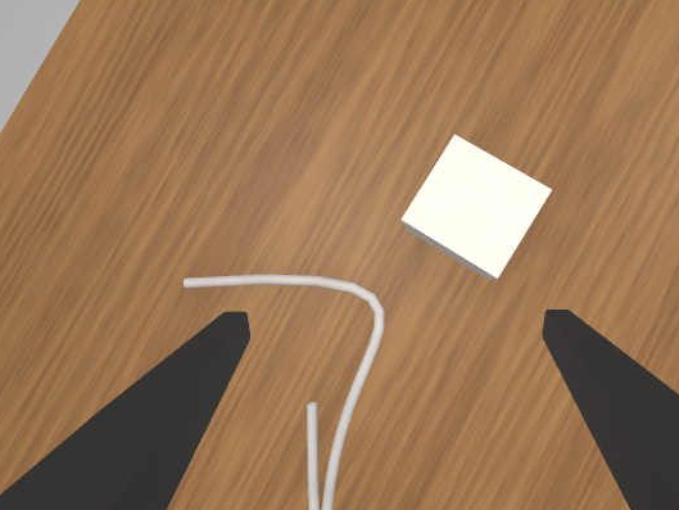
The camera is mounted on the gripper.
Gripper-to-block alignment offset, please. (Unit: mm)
Right: 37 mm, up: 5 mm.
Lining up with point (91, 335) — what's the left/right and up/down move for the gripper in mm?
Left: 172 mm, down: 76 mm.
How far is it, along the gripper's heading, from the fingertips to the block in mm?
Approx. 88 mm.
